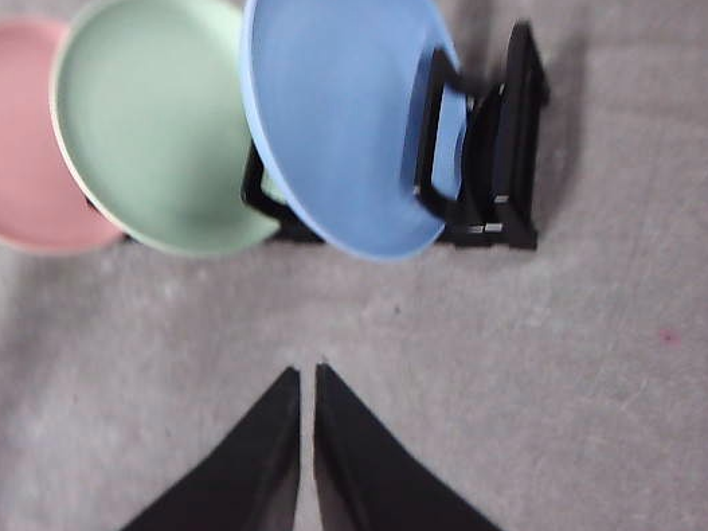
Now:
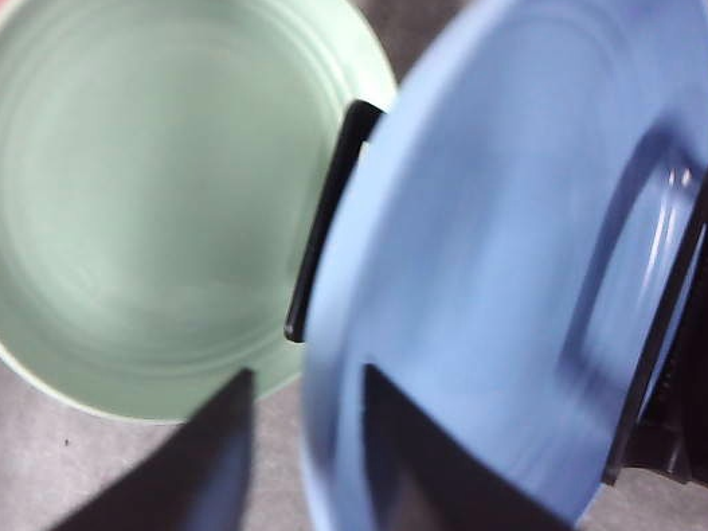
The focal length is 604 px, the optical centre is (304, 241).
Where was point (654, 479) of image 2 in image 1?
[477, 255]
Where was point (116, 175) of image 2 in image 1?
[141, 107]
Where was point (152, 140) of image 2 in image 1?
[161, 93]
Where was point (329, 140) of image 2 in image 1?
hidden
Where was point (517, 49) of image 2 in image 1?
out of view
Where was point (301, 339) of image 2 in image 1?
[253, 195]
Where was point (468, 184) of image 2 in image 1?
[314, 22]
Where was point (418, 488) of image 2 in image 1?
on the gripper
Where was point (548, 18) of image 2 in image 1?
out of view
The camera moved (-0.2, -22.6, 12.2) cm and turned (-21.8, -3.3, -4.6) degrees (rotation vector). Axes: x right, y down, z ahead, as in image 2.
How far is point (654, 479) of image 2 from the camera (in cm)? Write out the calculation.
Match in image 1: (477, 255)
Lens distortion: small
With the camera's turn undone = (477, 255) rotated by (21.8, 3.3, 4.6) degrees = (536, 31)
Disparity in y = 31 - 479 = -448 px
Pixels from centre = 31 - 241 = -210 px
Depth = (focal length * move down - pixels from centre * move ahead) / disparity = (604 * (-22.6) - (-210) * 12.2) / (-448) = (-13650.4 - (-2562)) / (-448) = -11088.4 / (-448) = 24.8 cm
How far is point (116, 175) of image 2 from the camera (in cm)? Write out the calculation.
Match in image 1: (141, 107)
Lens distortion: small
With the camera's turn undone = (141, 107) rotated by (21.8, 3.3, 4.6) degrees = (175, -181)
Disparity in y = -181 - 175 = -356 px
Pixels from centre = -181 - 241 = -422 px
Depth = (focal length * move down - pixels from centre * move ahead) / disparity = (604 * (-22.6) - (-422) * 12.2) / (-356) = (-13650.4 - (-5148.4)) / (-356) = -8502 / (-356) = 23.9 cm
